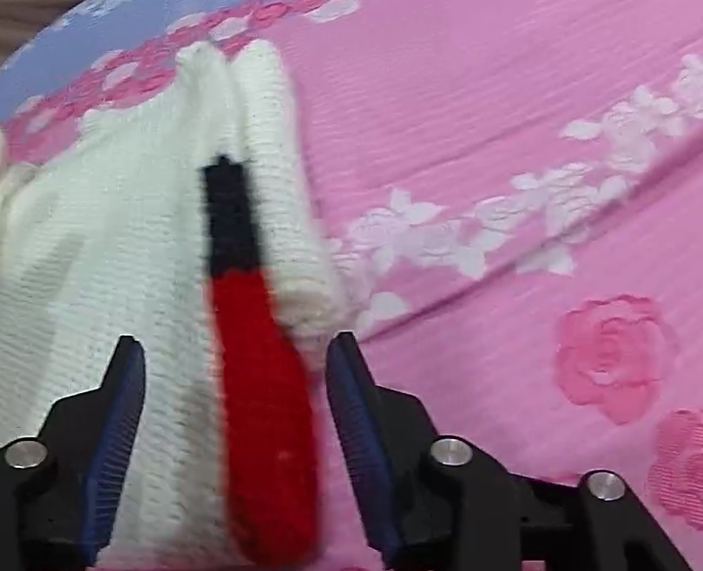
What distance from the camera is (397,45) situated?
0.277m

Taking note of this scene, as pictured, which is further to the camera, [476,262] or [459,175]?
[459,175]

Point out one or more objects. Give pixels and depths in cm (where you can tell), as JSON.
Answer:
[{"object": "white knit sweater", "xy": [90, 294]}, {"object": "pink rose bed cover", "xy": [619, 52], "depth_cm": 21.7}]

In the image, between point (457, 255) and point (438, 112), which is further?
point (438, 112)

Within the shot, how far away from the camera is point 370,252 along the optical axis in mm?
205

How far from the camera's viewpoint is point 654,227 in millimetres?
170

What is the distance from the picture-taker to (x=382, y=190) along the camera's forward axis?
22.2 cm

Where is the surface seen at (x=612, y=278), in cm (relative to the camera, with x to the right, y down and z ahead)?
(8.8, 0.0, 16.7)

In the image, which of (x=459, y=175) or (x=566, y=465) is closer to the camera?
(x=566, y=465)

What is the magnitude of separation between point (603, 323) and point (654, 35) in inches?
6.20

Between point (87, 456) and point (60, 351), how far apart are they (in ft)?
0.401

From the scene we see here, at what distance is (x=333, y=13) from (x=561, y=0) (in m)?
0.150

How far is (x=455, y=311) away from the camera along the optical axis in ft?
0.591

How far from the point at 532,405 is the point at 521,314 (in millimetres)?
32

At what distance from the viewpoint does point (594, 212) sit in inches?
7.14

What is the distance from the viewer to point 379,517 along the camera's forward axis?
8.1cm

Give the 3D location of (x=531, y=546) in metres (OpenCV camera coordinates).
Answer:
(0.031, 0.043, 0.078)

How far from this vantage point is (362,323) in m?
0.188
